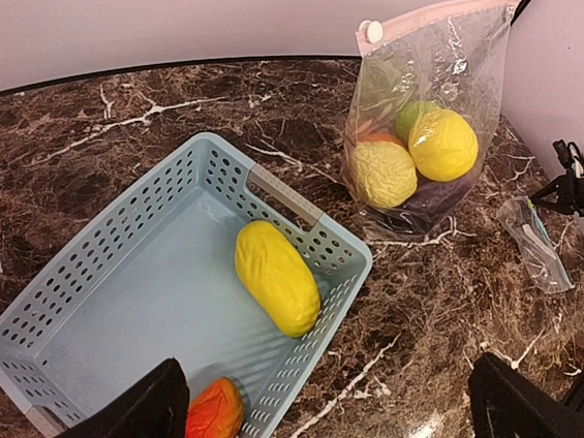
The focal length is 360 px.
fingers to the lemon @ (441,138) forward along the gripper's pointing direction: 27.7 centimetres
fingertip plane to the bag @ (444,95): 27.4 centimetres
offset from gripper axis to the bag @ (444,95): 11.6 centimetres right and 4.2 centimetres up
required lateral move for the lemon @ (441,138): Right
